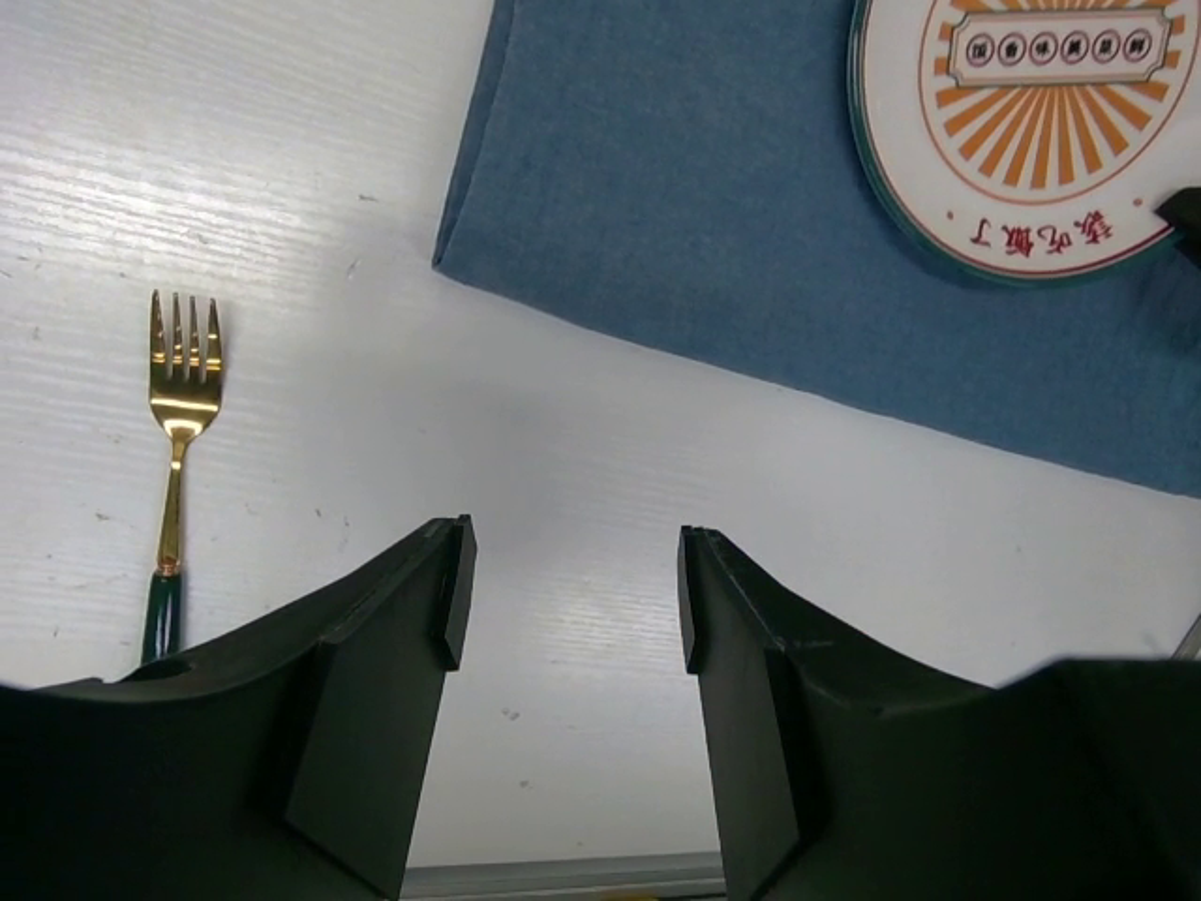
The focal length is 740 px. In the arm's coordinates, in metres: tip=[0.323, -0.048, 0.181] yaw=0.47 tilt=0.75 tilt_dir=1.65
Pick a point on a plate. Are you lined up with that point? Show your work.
Plate: at (1027, 130)
Going straight down, the gripper lands at: (452, 419)
Offset right in the picture ≈ 0.259 m
Offset up in the picture ≈ 0.126 m
Picture right, in the arm's axes = (cos(yaw), sin(yaw)) = (cos(0.47), sin(0.47)) = (0.892, 0.453)
Picture up, in the arm's axes = (-sin(yaw), cos(yaw)) = (-0.453, 0.892)
Move = offset right × picture right + offset up × picture up = 0.259 × (0.892, 0.453) + 0.126 × (-0.453, 0.892) = (0.174, 0.230) m
Goal = tip + move = (0.323, -0.048) + (0.174, 0.230) = (0.497, 0.182) m
Distance to move = √(0.174² + 0.230²) = 0.288 m
Lined up (within 0.02 m)? 0.288 ≥ 0.02, so no
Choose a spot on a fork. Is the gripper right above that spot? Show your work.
Fork: at (184, 389)
Going straight down, the gripper lands at: (452, 419)
Offset right in the picture ≈ -0.097 m
Offset up in the picture ≈ 0.017 m
Picture right, in the arm's axes = (cos(yaw), sin(yaw)) = (cos(0.47), sin(0.47)) = (0.892, 0.453)
Picture up, in the arm's axes = (-sin(yaw), cos(yaw)) = (-0.453, 0.892)
Move = offset right × picture right + offset up × picture up = -0.097 × (0.892, 0.453) + 0.017 × (-0.453, 0.892) = (-0.094, -0.029) m
Goal = tip + move = (0.323, -0.048) + (-0.094, -0.029) = (0.229, -0.077) m
Distance to move = √((-0.094)² + (-0.029)²) = 0.098 m
Lined up (within 0.02 m)? 0.098 ≥ 0.02, so no
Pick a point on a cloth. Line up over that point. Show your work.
Cloth: at (661, 188)
Going straight down, the gripper lands at: (452, 419)
Offset right in the picture ≈ 0.087 m
Offset up in the picture ≈ 0.094 m
Picture right, in the arm's axes = (cos(yaw), sin(yaw)) = (cos(0.47), sin(0.47)) = (0.892, 0.453)
Picture up, in the arm's axes = (-sin(yaw), cos(yaw)) = (-0.453, 0.892)
Move = offset right × picture right + offset up × picture up = 0.087 × (0.892, 0.453) + 0.094 × (-0.453, 0.892) = (0.035, 0.123) m
Goal = tip + move = (0.323, -0.048) + (0.035, 0.123) = (0.358, 0.075) m
Distance to move = √(0.035² + 0.123²) = 0.128 m
Lined up to begin with (within 0.02 m)? 0.128 ≥ 0.02, so no
